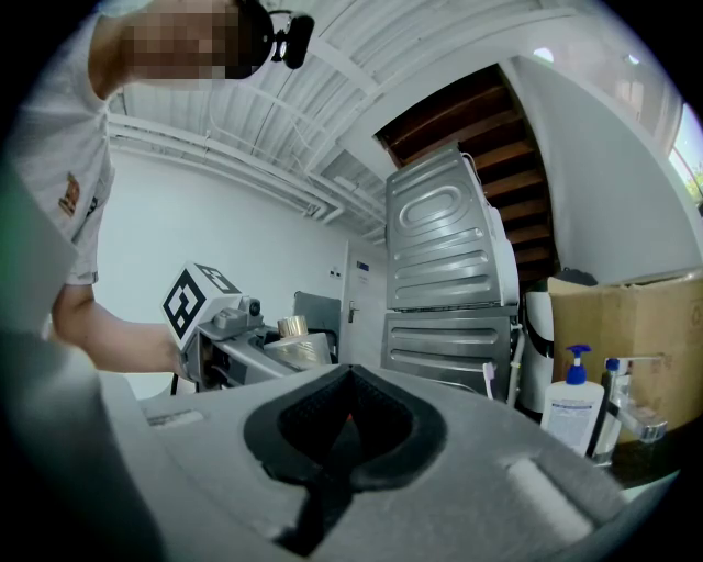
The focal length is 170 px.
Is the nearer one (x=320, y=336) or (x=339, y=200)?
(x=320, y=336)

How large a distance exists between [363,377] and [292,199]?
245.8 cm

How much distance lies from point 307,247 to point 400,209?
1644mm

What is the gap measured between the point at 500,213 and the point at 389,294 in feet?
5.513

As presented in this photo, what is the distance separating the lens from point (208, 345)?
0.115 m

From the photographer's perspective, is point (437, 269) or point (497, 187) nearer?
point (437, 269)

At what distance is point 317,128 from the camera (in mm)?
1363

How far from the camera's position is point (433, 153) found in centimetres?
73.9

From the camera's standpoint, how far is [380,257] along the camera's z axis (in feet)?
11.184

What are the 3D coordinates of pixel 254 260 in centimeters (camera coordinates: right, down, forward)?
(-111.1, -20.7, 169.6)

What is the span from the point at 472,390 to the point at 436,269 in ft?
1.528

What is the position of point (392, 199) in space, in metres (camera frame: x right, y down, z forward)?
(0.231, -0.469, 0.902)

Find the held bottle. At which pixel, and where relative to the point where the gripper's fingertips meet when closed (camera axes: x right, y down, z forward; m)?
[294, 345], offset (-0.048, 0.010, 0.040)

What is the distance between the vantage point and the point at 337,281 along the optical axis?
2499 millimetres

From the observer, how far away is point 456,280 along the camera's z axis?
563 mm

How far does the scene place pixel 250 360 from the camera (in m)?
0.106

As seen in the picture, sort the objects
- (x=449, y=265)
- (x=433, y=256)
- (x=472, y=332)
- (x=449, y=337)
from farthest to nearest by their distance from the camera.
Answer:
(x=433, y=256), (x=449, y=265), (x=449, y=337), (x=472, y=332)

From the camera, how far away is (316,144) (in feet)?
4.946
